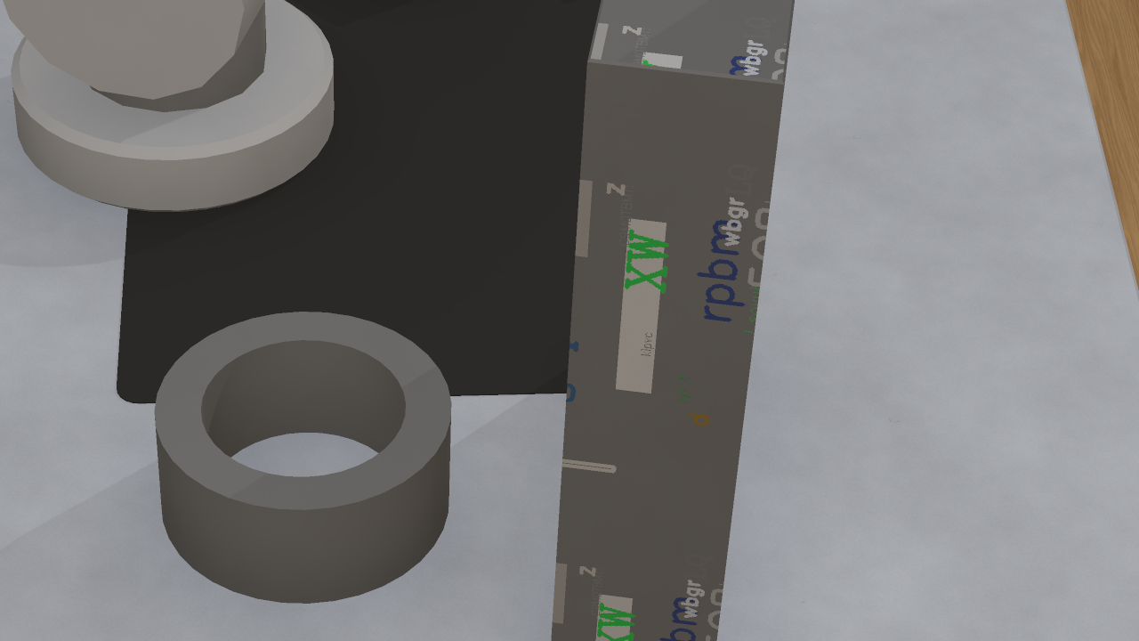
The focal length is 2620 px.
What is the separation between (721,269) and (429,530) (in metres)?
0.233

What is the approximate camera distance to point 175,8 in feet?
3.524

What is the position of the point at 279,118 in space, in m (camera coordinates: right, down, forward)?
(-0.126, -0.087, 1.133)

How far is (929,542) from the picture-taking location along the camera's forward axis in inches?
39.49

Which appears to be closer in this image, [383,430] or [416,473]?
[416,473]

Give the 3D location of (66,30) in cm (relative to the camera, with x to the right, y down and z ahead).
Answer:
(-21.0, -12.1, 109.4)

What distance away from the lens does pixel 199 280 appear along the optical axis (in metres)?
1.102

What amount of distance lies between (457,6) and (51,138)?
23.4cm

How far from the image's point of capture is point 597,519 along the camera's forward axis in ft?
2.831

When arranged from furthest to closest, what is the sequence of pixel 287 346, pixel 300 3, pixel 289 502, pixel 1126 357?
pixel 300 3 → pixel 1126 357 → pixel 287 346 → pixel 289 502

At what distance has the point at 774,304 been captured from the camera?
3.637ft

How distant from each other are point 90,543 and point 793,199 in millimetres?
362

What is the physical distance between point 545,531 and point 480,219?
194 millimetres

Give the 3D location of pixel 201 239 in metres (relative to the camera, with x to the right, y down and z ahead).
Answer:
(-0.158, -0.035, 1.123)

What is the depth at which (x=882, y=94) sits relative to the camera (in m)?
1.231

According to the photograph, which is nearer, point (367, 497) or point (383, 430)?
point (367, 497)

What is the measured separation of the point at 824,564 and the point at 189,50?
340mm

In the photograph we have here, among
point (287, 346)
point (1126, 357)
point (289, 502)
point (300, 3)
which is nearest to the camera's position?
point (289, 502)

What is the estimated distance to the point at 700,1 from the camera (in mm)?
773

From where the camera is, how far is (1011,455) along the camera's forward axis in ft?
3.423

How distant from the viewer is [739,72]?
0.746 metres

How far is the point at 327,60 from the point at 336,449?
22.1cm
